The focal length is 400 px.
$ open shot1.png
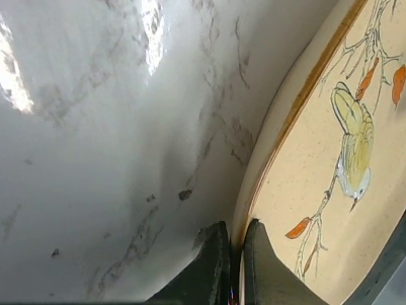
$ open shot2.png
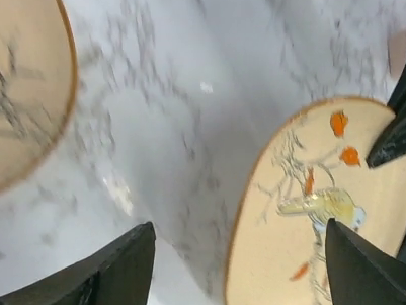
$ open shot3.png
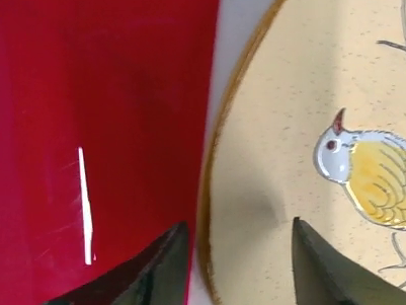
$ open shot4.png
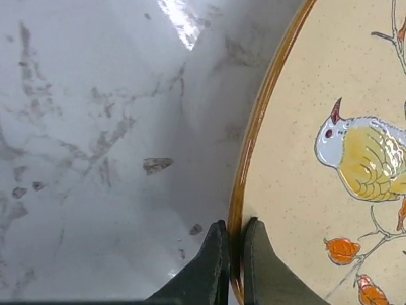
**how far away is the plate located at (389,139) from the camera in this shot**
0.178 m

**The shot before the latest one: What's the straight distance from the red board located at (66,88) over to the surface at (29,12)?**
0.025 m

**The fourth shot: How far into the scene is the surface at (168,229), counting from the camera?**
0.152 m

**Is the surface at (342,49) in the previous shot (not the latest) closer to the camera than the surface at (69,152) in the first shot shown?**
no

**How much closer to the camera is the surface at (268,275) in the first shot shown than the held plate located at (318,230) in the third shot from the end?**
0.216 m

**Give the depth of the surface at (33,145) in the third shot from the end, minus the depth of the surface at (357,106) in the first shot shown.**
0.063 m

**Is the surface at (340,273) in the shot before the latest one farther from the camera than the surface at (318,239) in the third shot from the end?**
no

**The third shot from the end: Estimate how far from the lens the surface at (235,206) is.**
0.346 m

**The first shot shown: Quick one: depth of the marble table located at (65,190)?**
0.099 m

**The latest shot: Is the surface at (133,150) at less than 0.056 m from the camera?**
no

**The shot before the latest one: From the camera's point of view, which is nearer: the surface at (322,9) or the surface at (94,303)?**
the surface at (94,303)

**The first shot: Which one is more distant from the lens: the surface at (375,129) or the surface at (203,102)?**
the surface at (375,129)

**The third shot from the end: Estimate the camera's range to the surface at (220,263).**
0.331 m

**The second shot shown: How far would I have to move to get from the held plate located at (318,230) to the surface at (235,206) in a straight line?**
0.076 m

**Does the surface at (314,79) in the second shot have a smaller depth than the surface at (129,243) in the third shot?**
no

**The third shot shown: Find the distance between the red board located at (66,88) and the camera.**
0.141 m

